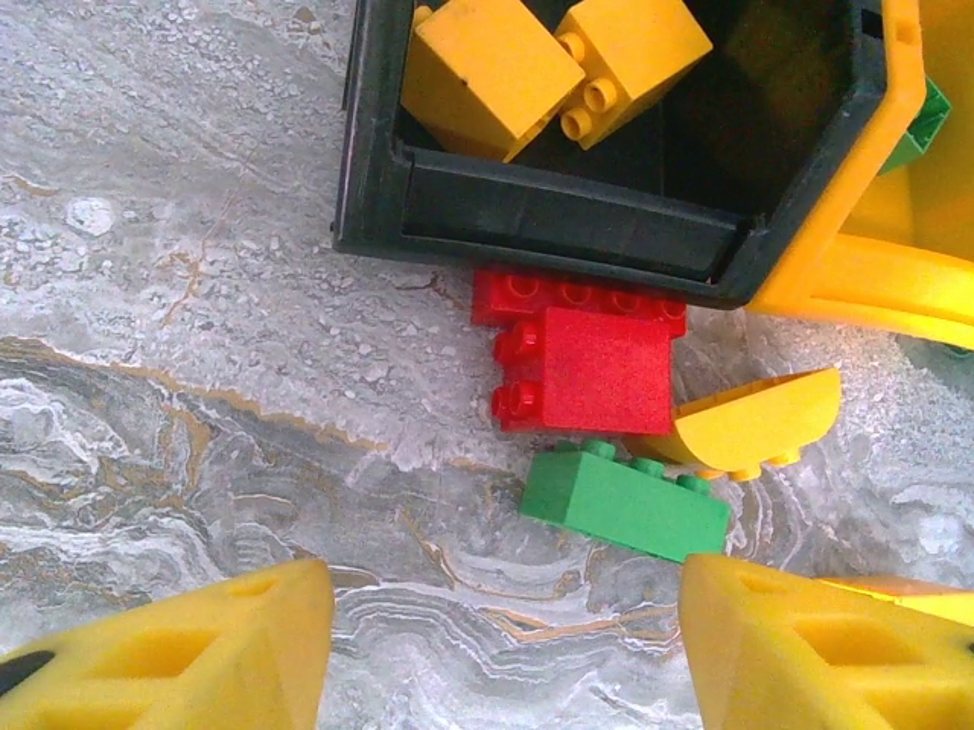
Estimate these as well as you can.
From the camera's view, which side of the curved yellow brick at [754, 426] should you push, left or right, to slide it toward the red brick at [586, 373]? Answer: right
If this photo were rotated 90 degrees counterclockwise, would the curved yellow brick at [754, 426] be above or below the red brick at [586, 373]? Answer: above
